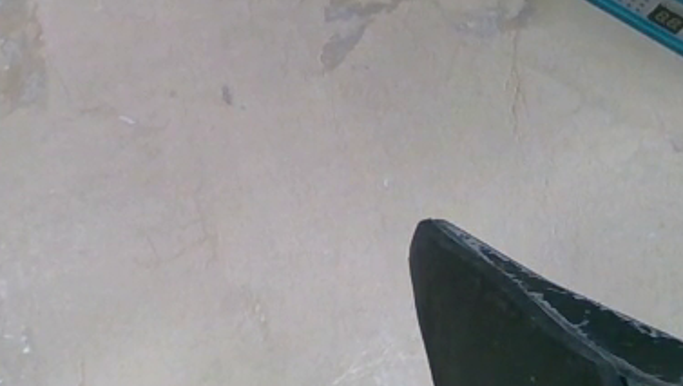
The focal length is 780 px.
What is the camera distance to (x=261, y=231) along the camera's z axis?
1.265ft

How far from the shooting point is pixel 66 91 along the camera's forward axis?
0.40 m

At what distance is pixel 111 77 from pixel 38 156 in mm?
57

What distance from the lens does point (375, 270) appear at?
386 millimetres

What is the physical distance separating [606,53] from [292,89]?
6.47 inches

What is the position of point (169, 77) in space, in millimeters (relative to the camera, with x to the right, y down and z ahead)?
(-91, -61, 403)

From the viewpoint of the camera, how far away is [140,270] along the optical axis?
1.230ft

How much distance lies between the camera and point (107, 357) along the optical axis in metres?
0.36

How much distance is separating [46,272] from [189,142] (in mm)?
96

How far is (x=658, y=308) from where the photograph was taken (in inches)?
15.46

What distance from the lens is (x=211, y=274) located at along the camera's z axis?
0.38 metres

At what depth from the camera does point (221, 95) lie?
403 millimetres

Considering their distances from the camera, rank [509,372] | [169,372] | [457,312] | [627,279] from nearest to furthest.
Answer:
1. [509,372]
2. [457,312]
3. [169,372]
4. [627,279]

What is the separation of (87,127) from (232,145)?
7.7cm

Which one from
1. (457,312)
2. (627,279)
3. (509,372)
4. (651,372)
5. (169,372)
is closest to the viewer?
(651,372)

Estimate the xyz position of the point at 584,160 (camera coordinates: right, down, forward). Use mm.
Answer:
(117, -18, 410)

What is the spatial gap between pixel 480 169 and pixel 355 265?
79 mm

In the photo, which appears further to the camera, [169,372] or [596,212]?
[596,212]

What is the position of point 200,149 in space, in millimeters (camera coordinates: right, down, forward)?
(-73, -22, 394)

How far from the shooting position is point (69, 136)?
0.39 meters

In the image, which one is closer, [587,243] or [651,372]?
[651,372]

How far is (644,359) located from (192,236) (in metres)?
0.31

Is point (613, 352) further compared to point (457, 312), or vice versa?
point (457, 312)
